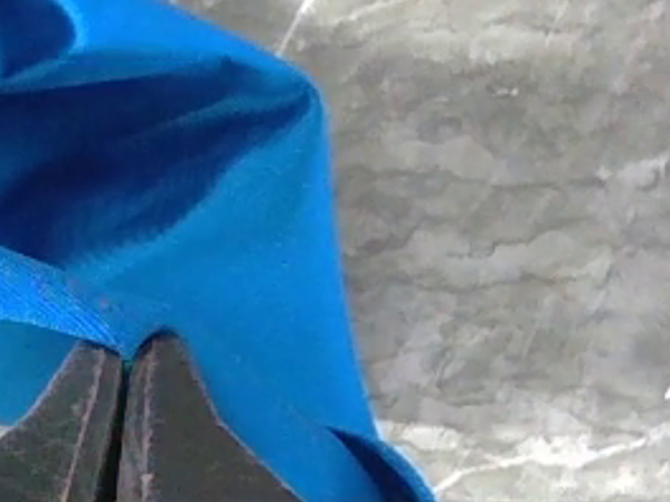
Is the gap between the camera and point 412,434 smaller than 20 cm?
nope

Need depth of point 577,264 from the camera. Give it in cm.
28.6 cm

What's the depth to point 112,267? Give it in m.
0.254 m

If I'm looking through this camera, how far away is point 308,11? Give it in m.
0.288 m

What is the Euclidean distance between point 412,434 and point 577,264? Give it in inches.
2.3 in

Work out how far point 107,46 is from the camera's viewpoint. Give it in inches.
9.8 in

